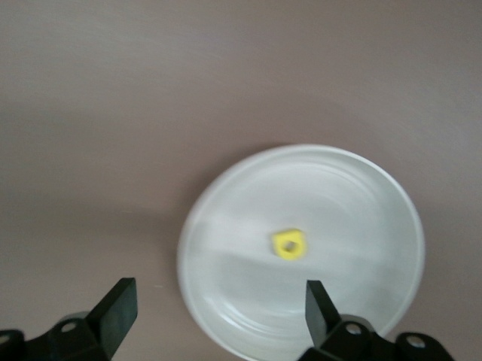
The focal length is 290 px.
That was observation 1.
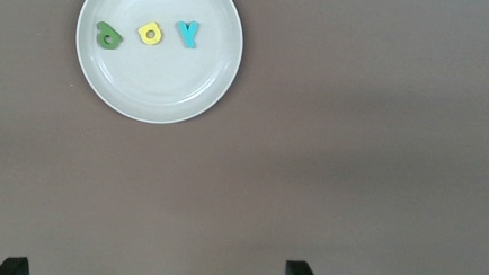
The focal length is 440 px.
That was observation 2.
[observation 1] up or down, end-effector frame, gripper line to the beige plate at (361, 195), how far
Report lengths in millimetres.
up by 39 mm
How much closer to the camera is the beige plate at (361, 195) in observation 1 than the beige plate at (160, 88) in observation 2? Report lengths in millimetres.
314 mm
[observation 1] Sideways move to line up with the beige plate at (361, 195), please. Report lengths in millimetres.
right by 110 mm
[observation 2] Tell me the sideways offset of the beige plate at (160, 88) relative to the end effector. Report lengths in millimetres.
left by 23 mm
